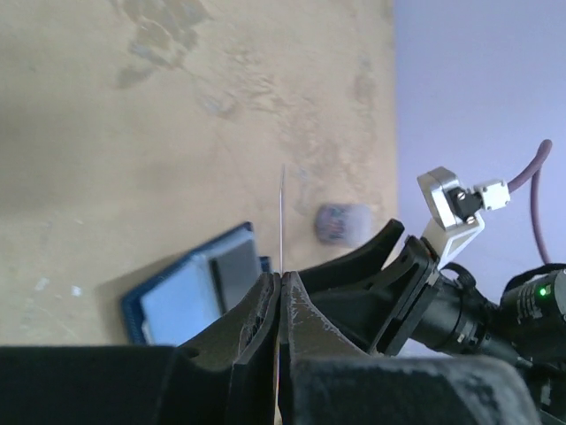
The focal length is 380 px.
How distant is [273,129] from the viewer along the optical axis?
416 millimetres

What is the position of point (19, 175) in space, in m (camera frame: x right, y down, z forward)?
(-0.150, -0.021, 0.223)

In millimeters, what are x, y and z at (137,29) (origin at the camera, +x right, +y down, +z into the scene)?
(-105, -132, 280)

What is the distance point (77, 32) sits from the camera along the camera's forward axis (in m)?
0.246

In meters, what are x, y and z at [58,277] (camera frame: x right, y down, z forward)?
(-0.139, 0.041, 0.241)

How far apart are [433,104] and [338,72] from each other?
0.268m

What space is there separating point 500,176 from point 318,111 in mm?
387

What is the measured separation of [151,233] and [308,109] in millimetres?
263

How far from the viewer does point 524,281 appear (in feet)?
0.898

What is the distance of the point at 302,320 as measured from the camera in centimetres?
9.3

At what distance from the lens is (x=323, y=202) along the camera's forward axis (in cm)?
51.0

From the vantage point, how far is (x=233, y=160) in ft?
1.204

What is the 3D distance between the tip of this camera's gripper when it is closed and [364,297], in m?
0.145

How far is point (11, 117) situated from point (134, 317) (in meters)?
0.143

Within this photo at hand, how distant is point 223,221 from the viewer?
35.8 centimetres

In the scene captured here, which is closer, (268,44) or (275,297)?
(275,297)

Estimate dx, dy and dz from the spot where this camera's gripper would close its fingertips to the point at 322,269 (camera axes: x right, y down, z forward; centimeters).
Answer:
(3.6, 2.5, 19.5)

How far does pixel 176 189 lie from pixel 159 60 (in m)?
0.099

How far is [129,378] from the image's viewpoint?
0.104 feet

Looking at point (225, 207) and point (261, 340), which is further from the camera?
point (225, 207)

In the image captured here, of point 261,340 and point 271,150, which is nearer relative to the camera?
point 261,340

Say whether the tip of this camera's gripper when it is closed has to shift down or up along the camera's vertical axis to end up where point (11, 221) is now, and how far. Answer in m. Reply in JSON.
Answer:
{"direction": "up", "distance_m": 0.021}

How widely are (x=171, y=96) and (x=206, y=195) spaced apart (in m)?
0.086

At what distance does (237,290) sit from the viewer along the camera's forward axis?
1.158 ft

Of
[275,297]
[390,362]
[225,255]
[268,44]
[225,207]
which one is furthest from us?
[268,44]

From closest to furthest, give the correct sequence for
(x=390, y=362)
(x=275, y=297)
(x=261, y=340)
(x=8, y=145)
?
(x=390, y=362), (x=261, y=340), (x=275, y=297), (x=8, y=145)

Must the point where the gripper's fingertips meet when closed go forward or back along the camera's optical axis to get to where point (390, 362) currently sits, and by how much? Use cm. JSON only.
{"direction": "back", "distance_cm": 11.6}
